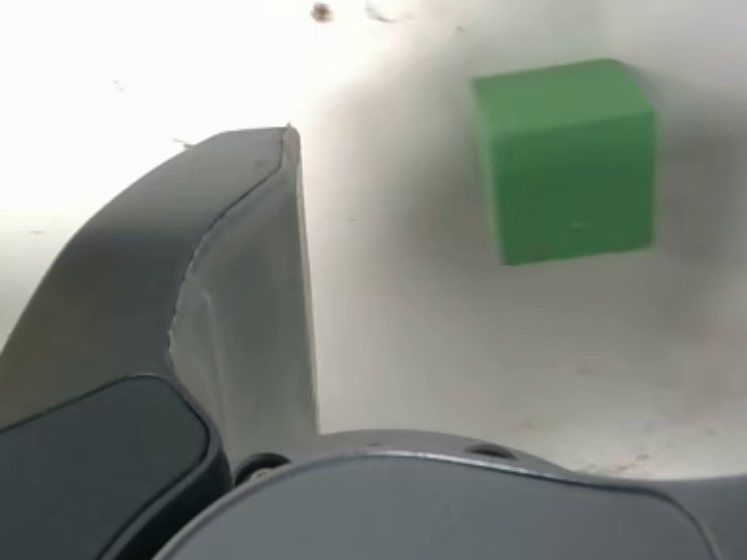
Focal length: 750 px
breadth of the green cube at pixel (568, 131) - 4.1 cm
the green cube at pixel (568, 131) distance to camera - 18.4 cm
